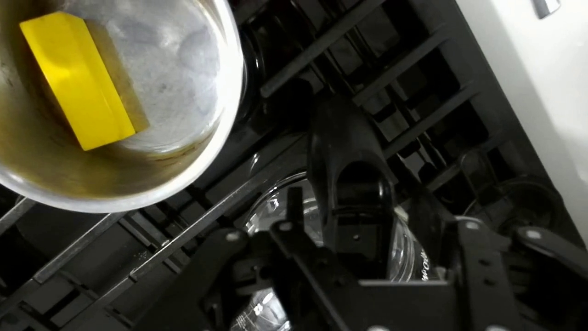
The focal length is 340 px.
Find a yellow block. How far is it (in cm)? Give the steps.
Position in the image: (78, 82)
Endpoints: (52, 90), (105, 65)
Size in pixels = sqrt((105 - 52)**2 + (90 - 65)**2) = 59 px
Actual size ~ 3.7 cm
Distance from the camera = focal length * actual size / size in pixels = 340 * 3.7 / 59 = 21.3 cm
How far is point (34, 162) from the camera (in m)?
0.195
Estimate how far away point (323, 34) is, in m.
0.246
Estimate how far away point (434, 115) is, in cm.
27.0
